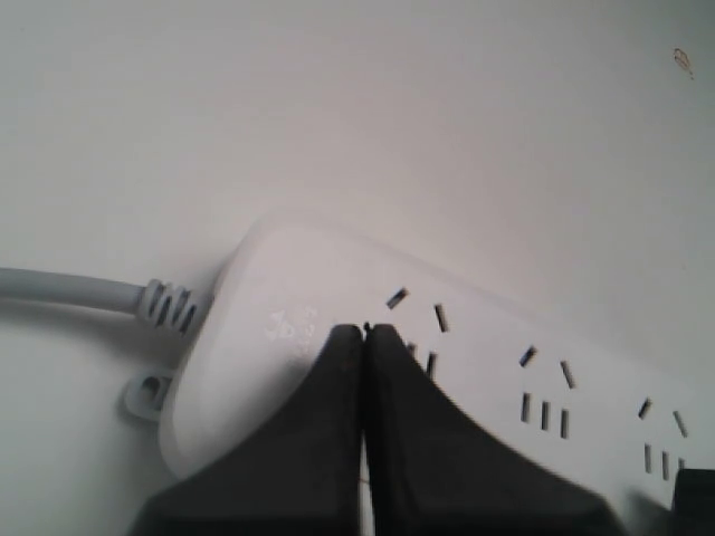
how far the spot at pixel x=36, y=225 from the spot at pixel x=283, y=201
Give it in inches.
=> 3 inches
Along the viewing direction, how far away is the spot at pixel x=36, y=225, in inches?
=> 6 inches
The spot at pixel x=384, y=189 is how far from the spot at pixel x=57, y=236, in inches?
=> 4 inches
